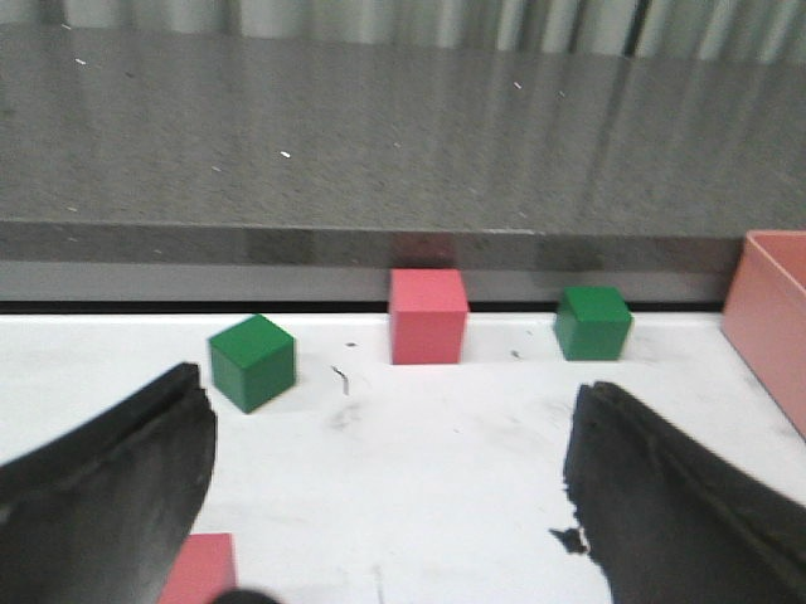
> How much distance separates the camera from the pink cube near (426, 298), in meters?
0.515 meters.
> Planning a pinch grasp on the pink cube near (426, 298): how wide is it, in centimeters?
6.2 centimeters.
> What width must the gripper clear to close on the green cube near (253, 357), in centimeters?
7.3 centimeters.
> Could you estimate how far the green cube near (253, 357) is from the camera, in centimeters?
46.0 centimeters.
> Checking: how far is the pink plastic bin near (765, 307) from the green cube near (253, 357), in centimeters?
43.0 centimeters.
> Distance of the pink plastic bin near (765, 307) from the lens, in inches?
21.1 inches.
